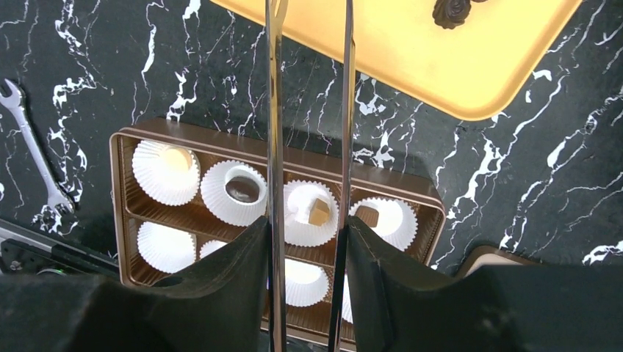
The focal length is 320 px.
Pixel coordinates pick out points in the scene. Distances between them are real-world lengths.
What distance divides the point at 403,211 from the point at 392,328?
26.1 cm

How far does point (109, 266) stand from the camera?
448 mm

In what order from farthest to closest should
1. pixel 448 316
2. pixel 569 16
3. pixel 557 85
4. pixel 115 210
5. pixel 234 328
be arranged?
1. pixel 115 210
2. pixel 557 85
3. pixel 569 16
4. pixel 234 328
5. pixel 448 316

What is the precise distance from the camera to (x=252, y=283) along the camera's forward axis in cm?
9.4

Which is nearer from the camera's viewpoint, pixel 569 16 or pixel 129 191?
pixel 569 16

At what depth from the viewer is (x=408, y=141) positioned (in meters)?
0.316

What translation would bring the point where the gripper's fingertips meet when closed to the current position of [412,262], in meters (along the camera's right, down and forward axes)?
(0.029, 0.004, -0.062)

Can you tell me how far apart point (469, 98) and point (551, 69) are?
0.070 meters

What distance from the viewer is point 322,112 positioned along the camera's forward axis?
1.043 feet

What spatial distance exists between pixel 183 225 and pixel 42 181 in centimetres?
22.4

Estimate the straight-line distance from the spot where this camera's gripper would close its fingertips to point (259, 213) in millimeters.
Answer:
198

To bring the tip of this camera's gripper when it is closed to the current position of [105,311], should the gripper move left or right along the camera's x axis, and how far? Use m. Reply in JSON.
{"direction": "left", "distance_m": 0.020}

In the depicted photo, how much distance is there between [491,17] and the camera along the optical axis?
26.3 cm

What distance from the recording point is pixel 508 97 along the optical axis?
0.274 metres

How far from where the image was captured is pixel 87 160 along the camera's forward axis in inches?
15.10

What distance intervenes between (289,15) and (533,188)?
28.8 centimetres

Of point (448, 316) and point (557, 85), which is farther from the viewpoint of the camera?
point (557, 85)

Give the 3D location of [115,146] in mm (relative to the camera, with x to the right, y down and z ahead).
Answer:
(-191, -32, 307)

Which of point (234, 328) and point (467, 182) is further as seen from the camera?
point (467, 182)

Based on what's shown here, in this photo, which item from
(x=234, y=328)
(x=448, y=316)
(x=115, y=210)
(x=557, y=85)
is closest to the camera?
(x=448, y=316)

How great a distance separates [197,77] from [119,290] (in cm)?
32.4

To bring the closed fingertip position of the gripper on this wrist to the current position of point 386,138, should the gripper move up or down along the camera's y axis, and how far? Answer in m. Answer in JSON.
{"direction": "up", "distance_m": 0.060}

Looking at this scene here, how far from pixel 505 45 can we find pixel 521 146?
9.6cm

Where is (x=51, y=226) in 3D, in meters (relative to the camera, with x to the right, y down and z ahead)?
(-0.360, 0.066, 0.434)

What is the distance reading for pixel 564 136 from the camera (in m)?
0.292

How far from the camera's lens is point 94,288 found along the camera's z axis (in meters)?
0.033

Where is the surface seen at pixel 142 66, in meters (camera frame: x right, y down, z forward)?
(-0.176, -0.117, 0.328)
